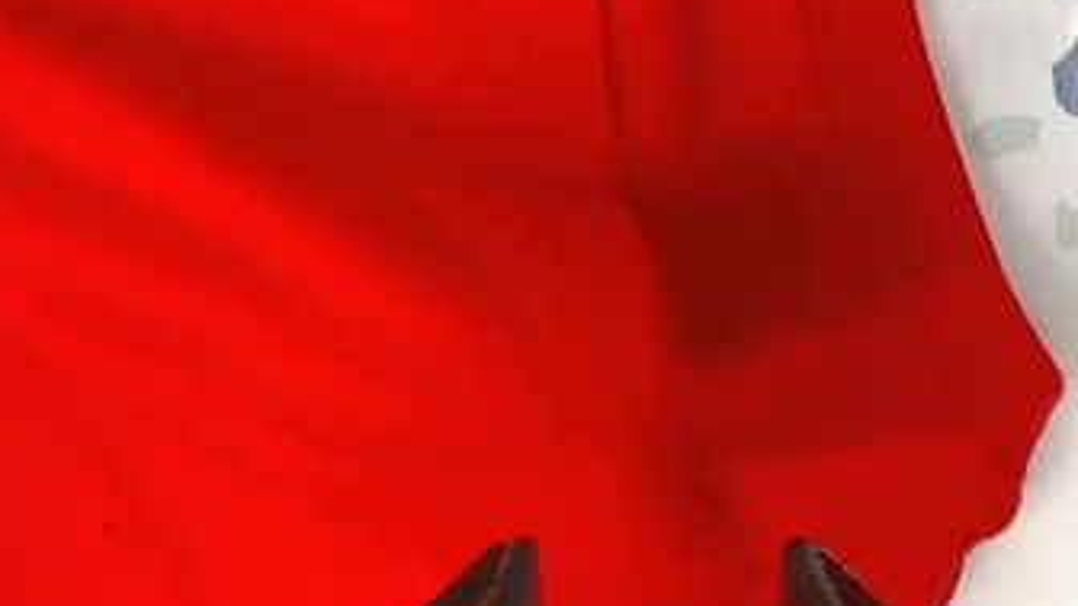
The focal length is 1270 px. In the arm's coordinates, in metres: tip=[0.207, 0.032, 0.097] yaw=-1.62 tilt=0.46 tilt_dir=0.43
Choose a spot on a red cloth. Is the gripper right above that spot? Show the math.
Red cloth: at (274, 113)
Going straight down, the gripper lands at: (771, 296)
Error right in the picture ≈ -0.091 m
Error up in the picture ≈ 0.030 m
Picture right, in the arm's axes = (cos(yaw), sin(yaw)) = (cos(-1.62), sin(-1.62)) = (-0.049, -0.999)
Picture up, in the arm's axes = (-sin(yaw), cos(yaw)) = (0.999, -0.049)
Move = error right · picture right + error up · picture up = -0.091 · (-0.049, -0.999) + 0.030 · (0.999, -0.049) = (0.034, 0.089) m
Goal = tip + move = (0.207, 0.032) + (0.034, 0.089) = (0.241, 0.121) m
Distance to move = √(0.034² + 0.089²) = 0.095 m
Lined up (within 0.02 m)? 0.095 ≥ 0.02, so no
